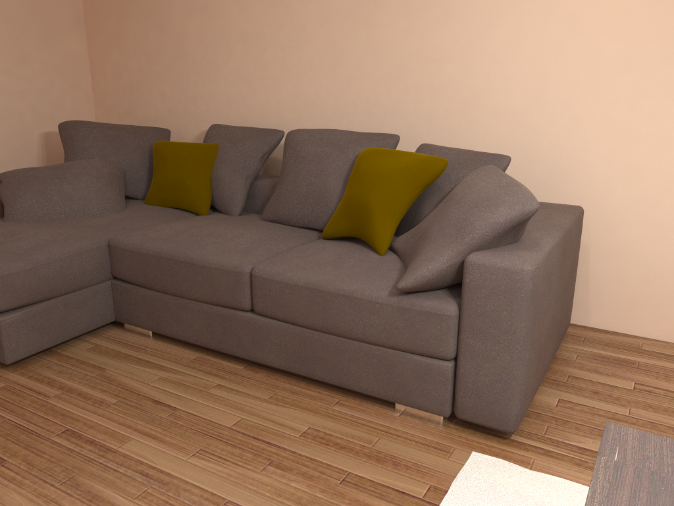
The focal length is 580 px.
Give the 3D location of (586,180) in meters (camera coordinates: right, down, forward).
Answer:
(1.40, -0.41, 3.27)

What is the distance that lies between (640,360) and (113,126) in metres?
3.73

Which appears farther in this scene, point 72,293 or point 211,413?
point 72,293

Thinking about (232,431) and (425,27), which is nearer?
(232,431)

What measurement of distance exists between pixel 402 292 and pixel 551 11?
1.86m

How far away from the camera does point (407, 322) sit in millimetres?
2382

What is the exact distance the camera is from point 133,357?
305 cm

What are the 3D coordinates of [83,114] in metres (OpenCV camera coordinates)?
(-2.21, -1.20, 5.08)

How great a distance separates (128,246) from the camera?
315cm

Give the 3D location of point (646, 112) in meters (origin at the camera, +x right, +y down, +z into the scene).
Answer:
(1.61, -0.73, 3.04)

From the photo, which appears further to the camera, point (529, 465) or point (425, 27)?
point (425, 27)

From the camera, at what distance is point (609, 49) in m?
3.06

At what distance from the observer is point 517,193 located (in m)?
2.26

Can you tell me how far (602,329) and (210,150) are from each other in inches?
106

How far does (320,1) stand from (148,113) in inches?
72.7

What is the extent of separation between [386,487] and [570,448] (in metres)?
0.78

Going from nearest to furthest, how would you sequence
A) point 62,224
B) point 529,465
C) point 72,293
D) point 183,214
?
1. point 529,465
2. point 72,293
3. point 62,224
4. point 183,214

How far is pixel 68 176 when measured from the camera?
11.9 feet

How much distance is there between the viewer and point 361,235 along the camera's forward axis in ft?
9.68

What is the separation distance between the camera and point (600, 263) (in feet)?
11.0

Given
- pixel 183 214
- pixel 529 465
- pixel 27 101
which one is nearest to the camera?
pixel 529 465

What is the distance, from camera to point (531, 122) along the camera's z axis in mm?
3343

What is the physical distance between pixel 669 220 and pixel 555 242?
3.57ft
